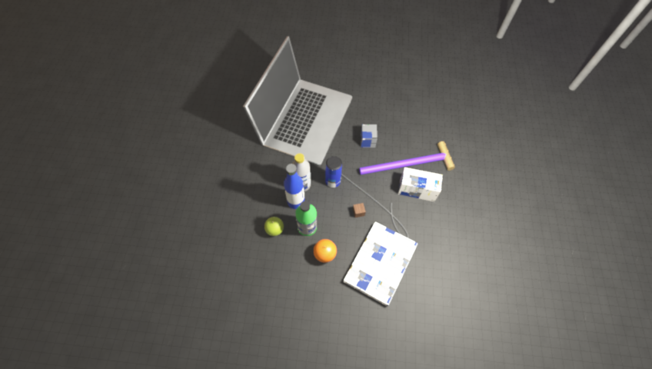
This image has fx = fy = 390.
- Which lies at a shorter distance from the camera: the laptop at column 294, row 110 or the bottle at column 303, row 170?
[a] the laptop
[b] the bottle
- [b] the bottle
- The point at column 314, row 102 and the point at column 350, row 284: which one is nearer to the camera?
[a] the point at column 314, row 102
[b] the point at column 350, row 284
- [b] the point at column 350, row 284
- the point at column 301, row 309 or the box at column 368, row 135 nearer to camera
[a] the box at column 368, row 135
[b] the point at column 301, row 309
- [b] the point at column 301, row 309
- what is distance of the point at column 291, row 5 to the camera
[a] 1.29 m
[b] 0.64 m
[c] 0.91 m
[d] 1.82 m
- [d] 1.82 m
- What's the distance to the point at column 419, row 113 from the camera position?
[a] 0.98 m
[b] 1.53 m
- [b] 1.53 m
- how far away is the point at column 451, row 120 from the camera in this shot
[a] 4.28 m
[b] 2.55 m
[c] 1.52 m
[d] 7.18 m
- [c] 1.52 m
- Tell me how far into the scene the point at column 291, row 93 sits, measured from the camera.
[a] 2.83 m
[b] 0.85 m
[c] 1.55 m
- [c] 1.55 m
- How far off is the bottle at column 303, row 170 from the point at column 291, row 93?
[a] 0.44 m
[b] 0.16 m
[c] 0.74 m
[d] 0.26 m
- [a] 0.44 m
